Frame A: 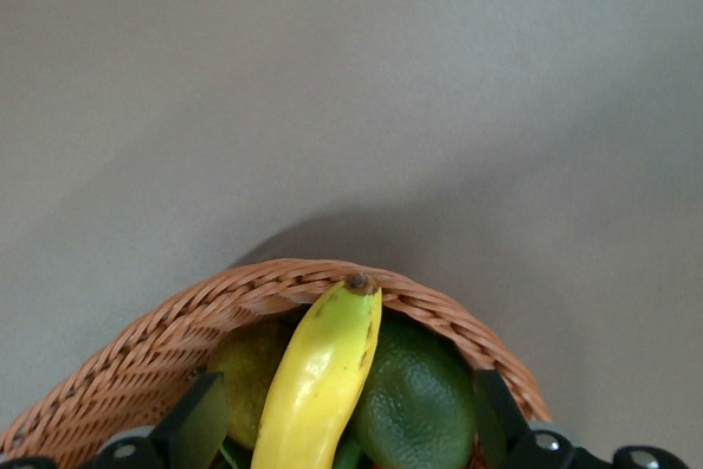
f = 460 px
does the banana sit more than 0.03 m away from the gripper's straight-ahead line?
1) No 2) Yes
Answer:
1
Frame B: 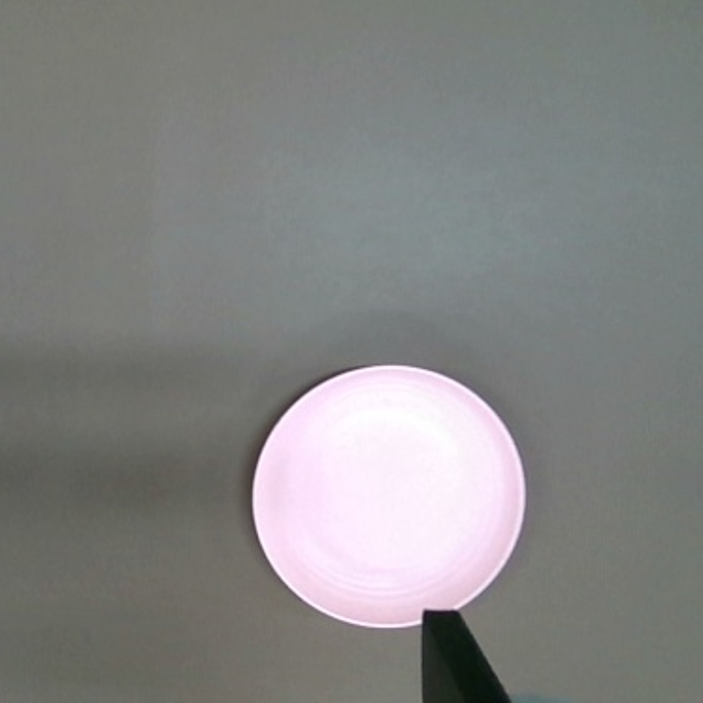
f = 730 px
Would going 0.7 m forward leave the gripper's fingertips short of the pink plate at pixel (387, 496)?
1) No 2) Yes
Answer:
1
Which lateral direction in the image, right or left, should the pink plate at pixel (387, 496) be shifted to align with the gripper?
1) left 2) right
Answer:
1
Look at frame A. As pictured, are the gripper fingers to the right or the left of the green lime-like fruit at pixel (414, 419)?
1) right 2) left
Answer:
2
